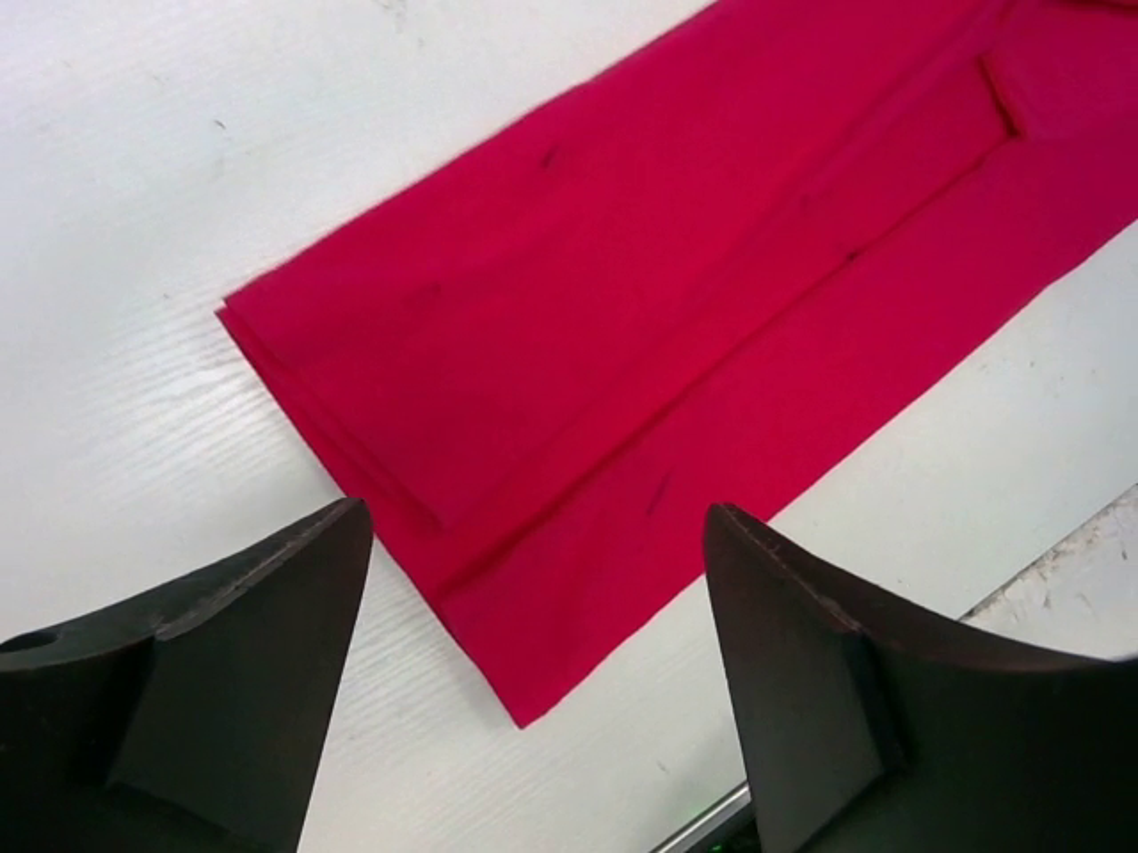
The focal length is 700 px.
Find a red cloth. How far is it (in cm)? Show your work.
Position in the image: (669, 294)
Edge pixels: (607, 74), (872, 430)
Span in the image = √((872 − 607)² + (430 − 74)²) = 444 px
Actual span ≈ 22.4 cm
Distance = focal length × actual span / span in the image = 700 × 22.4 / 444 = 35.3 cm
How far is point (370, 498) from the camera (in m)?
0.30
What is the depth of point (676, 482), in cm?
33.8
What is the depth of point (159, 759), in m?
0.07
